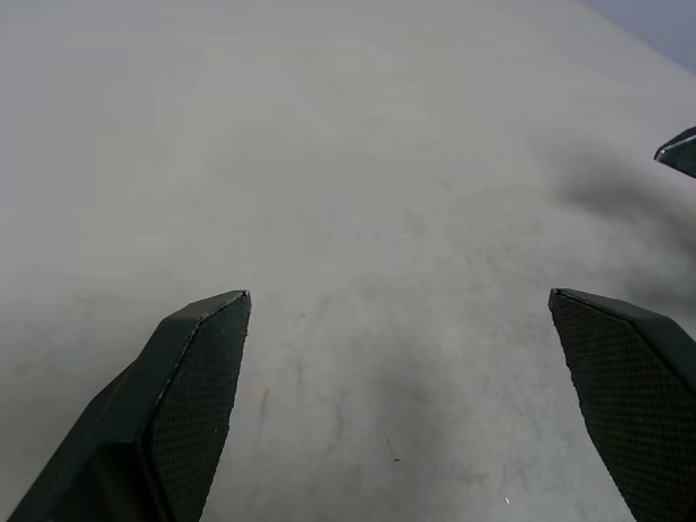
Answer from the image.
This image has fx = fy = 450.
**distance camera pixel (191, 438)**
0.069 metres

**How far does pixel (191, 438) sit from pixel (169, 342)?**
0.015 metres

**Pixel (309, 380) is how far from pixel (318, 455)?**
0.023 metres

